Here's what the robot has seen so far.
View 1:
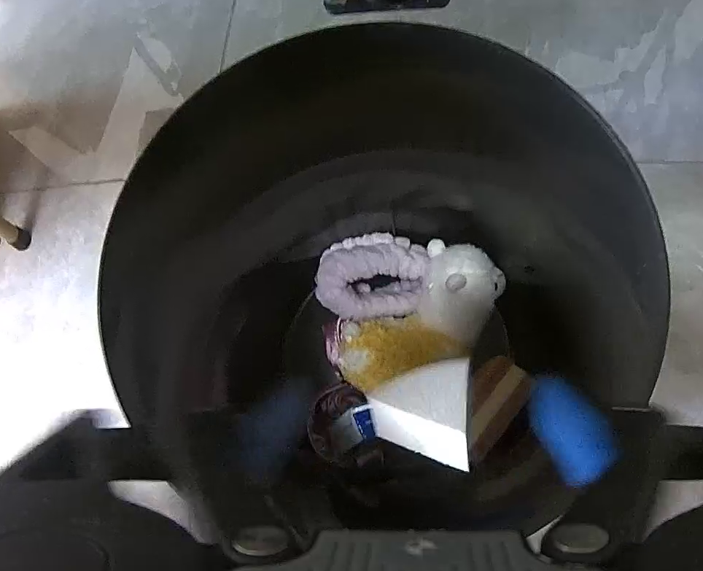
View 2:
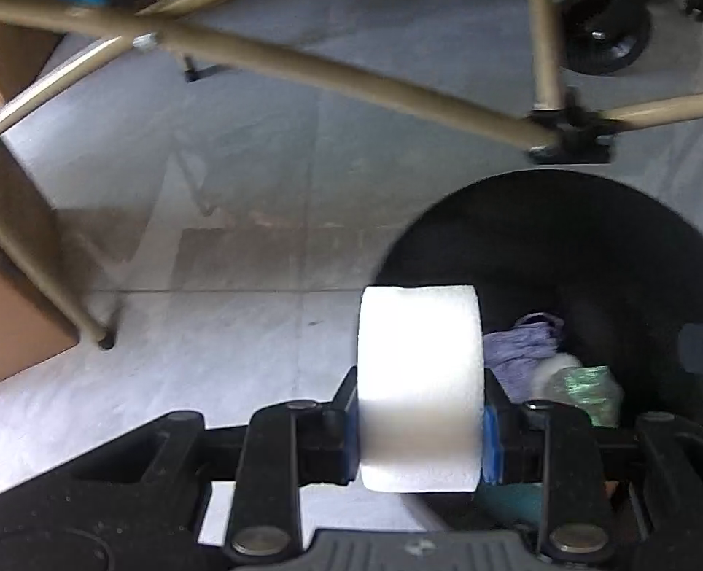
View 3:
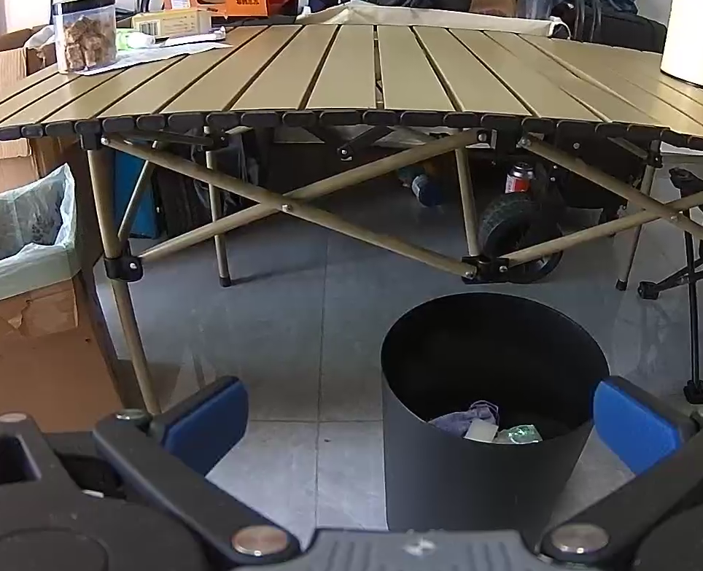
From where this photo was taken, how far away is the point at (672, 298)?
The point at (672, 298) lies at roughly 101.9 cm from the camera.
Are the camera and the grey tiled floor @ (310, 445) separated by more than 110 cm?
No
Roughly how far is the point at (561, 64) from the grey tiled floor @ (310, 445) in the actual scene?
The segment joining the point at (561, 64) and the grey tiled floor @ (310, 445) has a length of 62.1 cm.
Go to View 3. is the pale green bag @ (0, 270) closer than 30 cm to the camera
No
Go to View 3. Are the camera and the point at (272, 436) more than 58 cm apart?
Yes
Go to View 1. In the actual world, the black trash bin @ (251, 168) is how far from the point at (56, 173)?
The estimated distance from the point at (56, 173) to the black trash bin @ (251, 168) is 40.2 cm.
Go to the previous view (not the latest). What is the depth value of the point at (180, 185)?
By my estimate, the point at (180, 185) is 66.8 cm from the camera.
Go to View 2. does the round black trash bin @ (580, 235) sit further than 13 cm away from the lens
Yes
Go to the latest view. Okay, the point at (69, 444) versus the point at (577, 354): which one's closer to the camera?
Of the two, the point at (69, 444) and the point at (577, 354), the one nearest the camera is the point at (69, 444).
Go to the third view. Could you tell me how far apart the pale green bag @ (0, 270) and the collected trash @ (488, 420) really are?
distance from the pale green bag @ (0, 270) to the collected trash @ (488, 420) is roughly 59.2 cm
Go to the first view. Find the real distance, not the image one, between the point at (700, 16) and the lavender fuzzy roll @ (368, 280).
The estimated distance from the lavender fuzzy roll @ (368, 280) to the point at (700, 16) is 53.1 cm.
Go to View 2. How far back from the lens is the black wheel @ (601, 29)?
The distance from the camera to the black wheel @ (601, 29) comes out to 63.4 cm.
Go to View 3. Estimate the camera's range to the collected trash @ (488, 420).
The collected trash @ (488, 420) sits 63.1 cm from the camera.
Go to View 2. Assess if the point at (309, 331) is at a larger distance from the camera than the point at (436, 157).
No
